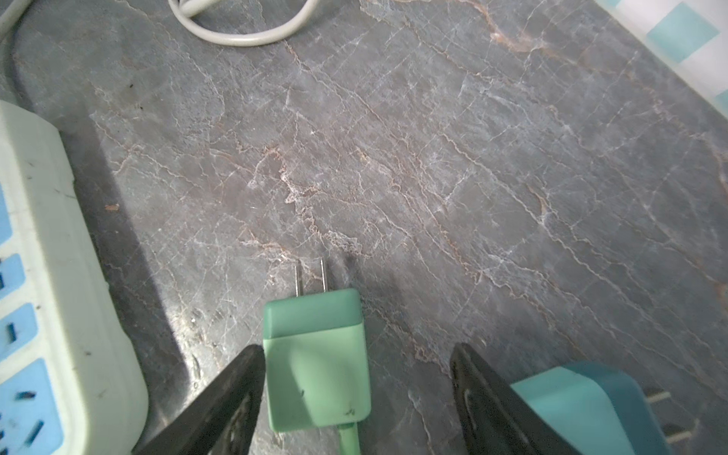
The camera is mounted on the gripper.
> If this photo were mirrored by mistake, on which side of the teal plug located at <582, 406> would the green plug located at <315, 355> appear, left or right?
right
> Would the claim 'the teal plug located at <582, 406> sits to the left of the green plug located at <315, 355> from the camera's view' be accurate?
no
